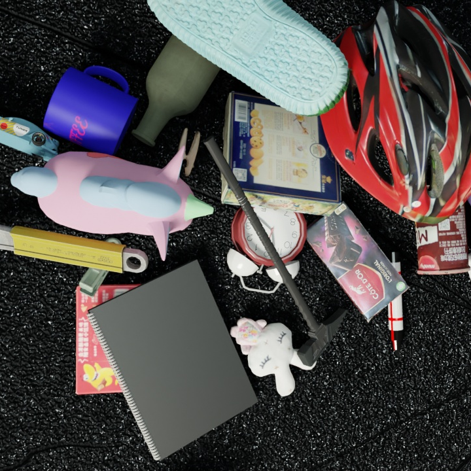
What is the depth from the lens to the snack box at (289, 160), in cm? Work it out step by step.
Edges: (266, 99), (266, 207)
Actual span across the line of sight ≈ 13.6 cm
Span in the image = 207 - 99 = 108 px
Focal length ≈ 600 px
Distance = focal length · actual span / span in the image = 600 · 13.6 / 108 = 75.6 cm
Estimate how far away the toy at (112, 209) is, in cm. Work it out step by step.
Edges: (10, 177), (213, 210)
Actual span across the line of sight ≈ 23.0 cm
Span in the image = √((213 - 10)² + (210 - 177)²) = 206 px
Distance = focal length · actual span / span in the image = 600 · 23.0 / 206 = 67.0 cm
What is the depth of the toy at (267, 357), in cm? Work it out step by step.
Edges: (231, 327), (294, 389)
Actual span across the line of sight ≈ 11.6 cm
Span in the image = √((294 - 231)² + (389 - 327)²) = 88 px
Distance = focal length · actual span / span in the image = 600 · 11.6 / 88 = 79.1 cm
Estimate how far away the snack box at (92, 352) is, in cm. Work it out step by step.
Edges: (107, 285), (105, 393)
Actual span across the line of sight ≈ 13.5 cm
Span in the image = √((107 - 105)² + (393 - 285)²) = 108 px
Distance = focal length · actual span / span in the image = 600 · 13.5 / 108 = 75.0 cm
